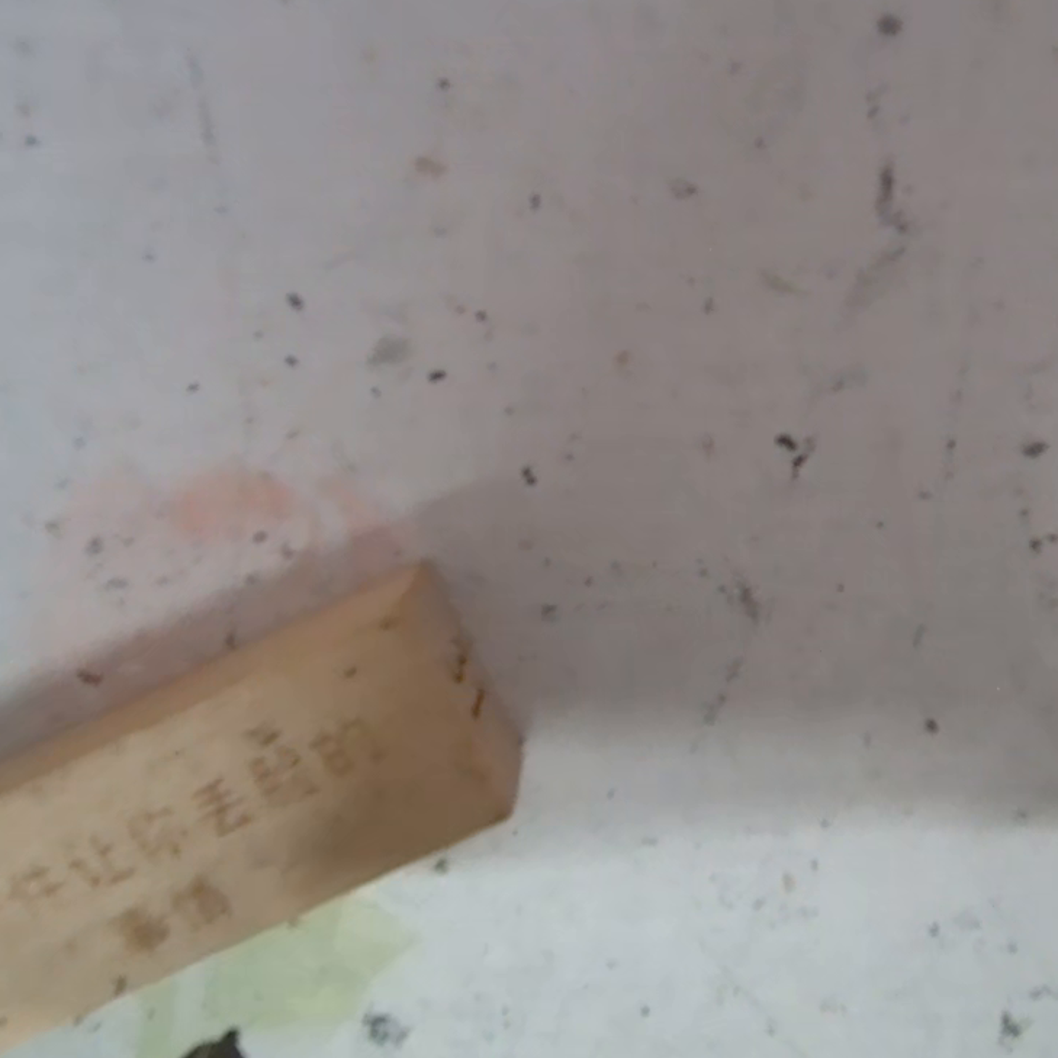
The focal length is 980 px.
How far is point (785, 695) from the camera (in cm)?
11.4
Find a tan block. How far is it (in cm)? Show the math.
Location: (318, 758)
Edges: (90, 725), (201, 956)
Apparent size = sqrt((201 - 90)^2 + (956 - 725)^2) = 256 px
Actual size ≈ 2.6 cm
Distance = focal length * actual size / apparent size = 980 * 2.6 / 256 = 10.0 cm
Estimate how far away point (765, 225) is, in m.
0.100
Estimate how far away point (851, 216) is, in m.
0.101
